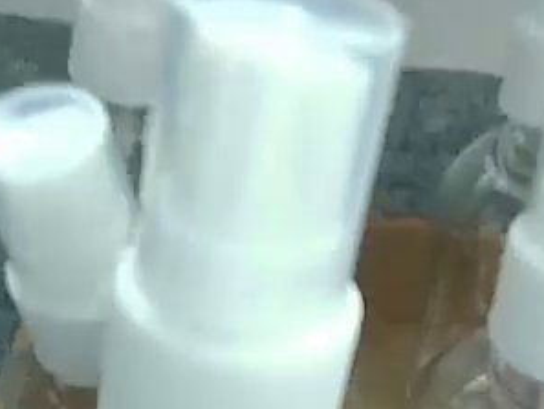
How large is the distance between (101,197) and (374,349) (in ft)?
0.51

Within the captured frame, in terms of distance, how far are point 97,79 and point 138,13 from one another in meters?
0.01

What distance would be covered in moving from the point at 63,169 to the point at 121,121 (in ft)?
0.21

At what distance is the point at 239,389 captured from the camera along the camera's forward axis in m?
0.07

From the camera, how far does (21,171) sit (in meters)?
0.10

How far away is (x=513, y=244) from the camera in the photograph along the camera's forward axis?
0.368ft

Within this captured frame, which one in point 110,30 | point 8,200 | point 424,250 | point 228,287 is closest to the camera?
point 228,287

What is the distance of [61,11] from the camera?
0.38m

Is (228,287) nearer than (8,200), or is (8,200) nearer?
(228,287)

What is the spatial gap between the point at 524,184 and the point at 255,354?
0.320 ft

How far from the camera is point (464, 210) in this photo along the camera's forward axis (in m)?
0.17

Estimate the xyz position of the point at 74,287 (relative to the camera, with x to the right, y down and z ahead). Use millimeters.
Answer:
(-26, 11, 109)

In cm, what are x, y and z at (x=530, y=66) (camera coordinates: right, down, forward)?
(4.3, -2.3, 14.3)

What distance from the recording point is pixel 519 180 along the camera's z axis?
0.16m

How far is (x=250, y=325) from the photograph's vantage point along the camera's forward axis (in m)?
0.07

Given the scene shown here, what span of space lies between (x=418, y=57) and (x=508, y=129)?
19.3 cm

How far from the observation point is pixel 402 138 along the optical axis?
31.3 cm

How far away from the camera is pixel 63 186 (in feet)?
0.33

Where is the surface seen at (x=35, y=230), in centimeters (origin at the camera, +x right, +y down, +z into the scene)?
(-3.0, 0.3, 10.4)

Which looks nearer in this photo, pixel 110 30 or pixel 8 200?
pixel 8 200

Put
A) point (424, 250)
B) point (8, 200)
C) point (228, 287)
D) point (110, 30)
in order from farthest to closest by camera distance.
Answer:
point (424, 250)
point (110, 30)
point (8, 200)
point (228, 287)

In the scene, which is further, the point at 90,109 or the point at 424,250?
the point at 424,250
